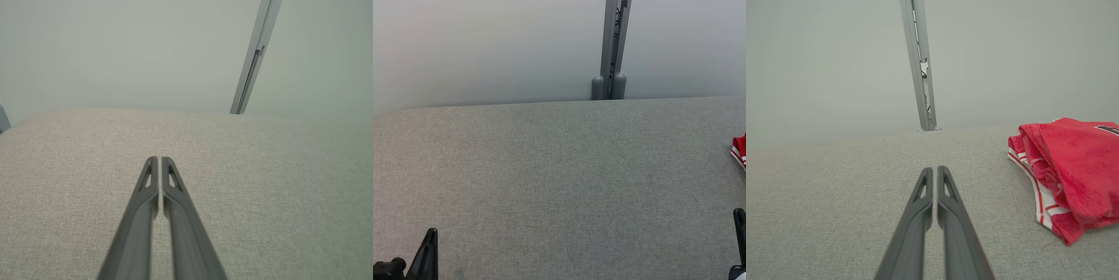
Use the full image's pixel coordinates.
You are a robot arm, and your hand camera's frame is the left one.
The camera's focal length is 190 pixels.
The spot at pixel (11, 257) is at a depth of 6.3 inches.
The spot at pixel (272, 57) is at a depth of 30.3 inches.
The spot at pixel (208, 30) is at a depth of 27.0 inches.
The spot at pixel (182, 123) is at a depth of 17.4 inches.
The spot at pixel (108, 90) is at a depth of 29.7 inches.
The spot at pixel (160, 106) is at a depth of 32.1 inches.
